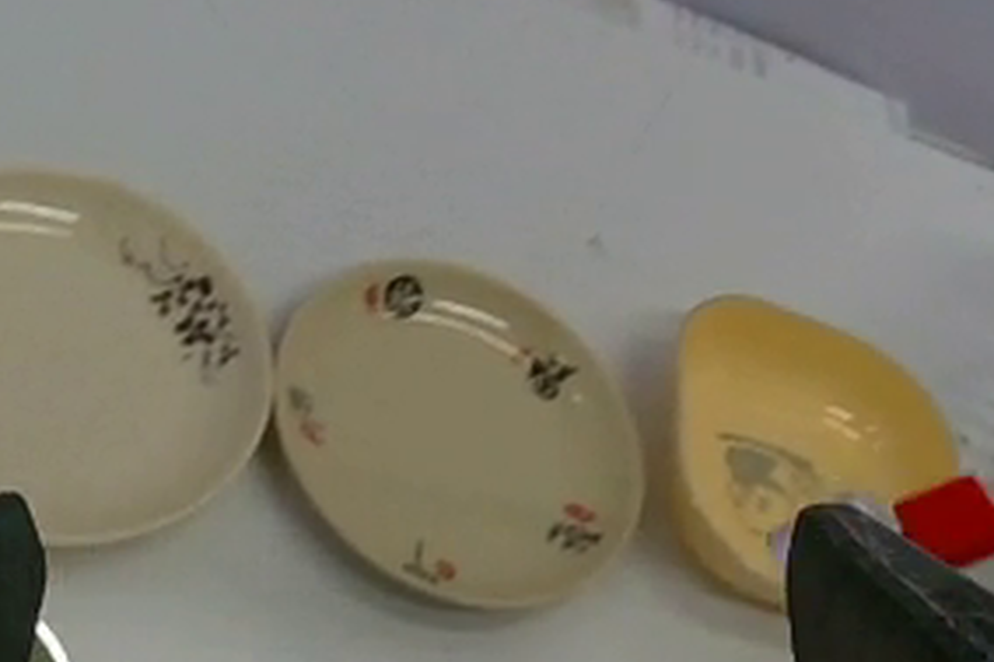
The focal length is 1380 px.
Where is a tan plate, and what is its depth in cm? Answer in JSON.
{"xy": [456, 432], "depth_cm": 52.9}
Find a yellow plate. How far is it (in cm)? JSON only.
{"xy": [799, 415], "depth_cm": 61.5}
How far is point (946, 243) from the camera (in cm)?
75.2
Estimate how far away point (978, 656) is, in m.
0.098
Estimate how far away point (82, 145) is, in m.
0.533
